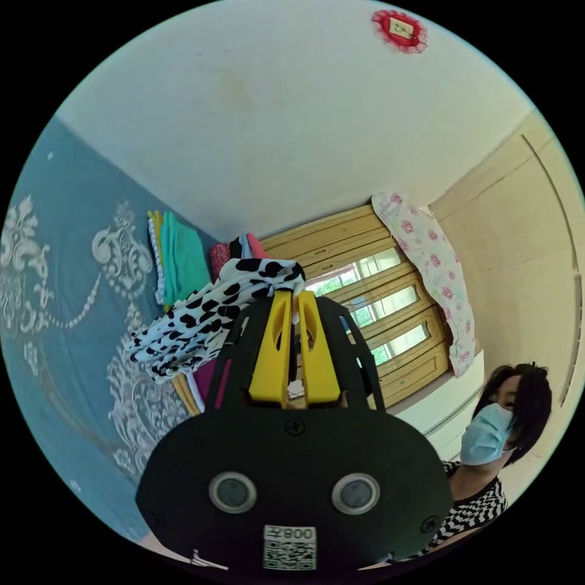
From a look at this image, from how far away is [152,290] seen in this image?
27.2 cm

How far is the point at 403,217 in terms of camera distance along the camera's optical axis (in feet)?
4.45

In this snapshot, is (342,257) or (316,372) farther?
(342,257)

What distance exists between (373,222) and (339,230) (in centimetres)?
36.7

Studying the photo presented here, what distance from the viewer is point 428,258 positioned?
4.319 feet

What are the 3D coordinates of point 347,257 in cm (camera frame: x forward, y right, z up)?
(129.0, 40.9, 33.0)

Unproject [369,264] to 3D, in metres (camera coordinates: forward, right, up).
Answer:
(1.315, 0.605, 0.289)

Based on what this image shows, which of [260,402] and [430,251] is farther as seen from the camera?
[430,251]

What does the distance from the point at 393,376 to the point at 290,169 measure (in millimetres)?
1611

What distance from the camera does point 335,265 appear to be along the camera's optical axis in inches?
50.12

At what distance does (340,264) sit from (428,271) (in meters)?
0.88

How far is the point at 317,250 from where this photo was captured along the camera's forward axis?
1273 millimetres

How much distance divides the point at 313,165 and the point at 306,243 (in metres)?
0.59

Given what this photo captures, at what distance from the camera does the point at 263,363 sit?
74 mm

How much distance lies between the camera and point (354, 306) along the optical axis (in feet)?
4.17

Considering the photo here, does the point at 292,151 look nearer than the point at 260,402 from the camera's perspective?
No

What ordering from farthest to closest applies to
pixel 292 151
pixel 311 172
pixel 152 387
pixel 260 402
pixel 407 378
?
1. pixel 407 378
2. pixel 311 172
3. pixel 292 151
4. pixel 152 387
5. pixel 260 402

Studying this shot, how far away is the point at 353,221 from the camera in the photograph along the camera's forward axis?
134.1cm

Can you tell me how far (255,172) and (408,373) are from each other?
70.03 inches

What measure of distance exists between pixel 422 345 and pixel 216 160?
1.89 m

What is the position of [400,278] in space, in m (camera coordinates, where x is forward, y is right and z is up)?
(1.324, 0.904, 0.185)

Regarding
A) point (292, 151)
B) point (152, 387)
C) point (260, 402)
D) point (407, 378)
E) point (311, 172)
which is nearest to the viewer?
point (260, 402)

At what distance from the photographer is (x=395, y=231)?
1345 millimetres
